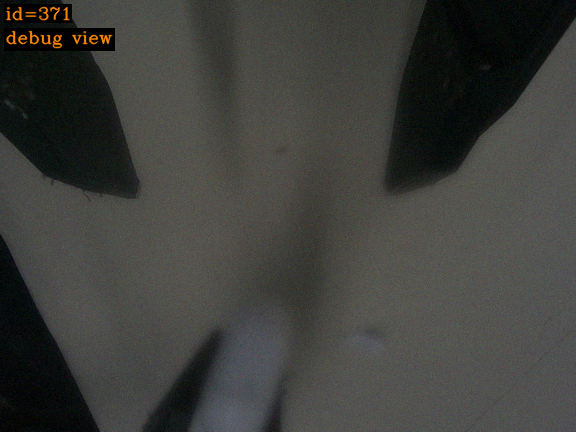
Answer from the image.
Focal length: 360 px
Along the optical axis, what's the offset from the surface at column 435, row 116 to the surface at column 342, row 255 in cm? 15.3
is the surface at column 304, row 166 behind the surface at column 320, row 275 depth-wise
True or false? false
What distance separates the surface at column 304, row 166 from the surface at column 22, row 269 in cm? 21.0
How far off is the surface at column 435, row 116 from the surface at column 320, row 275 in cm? 17.5
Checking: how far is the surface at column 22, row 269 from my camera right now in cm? 24.2
